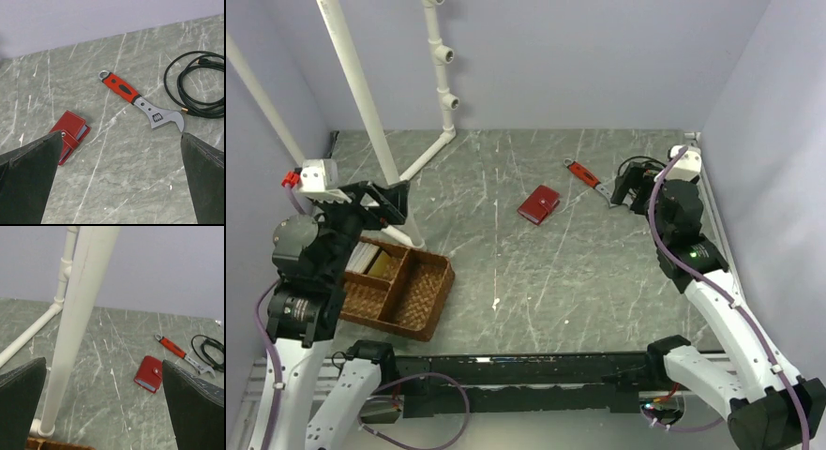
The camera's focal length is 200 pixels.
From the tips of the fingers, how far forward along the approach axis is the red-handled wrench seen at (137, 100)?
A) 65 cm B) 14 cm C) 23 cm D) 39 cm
C
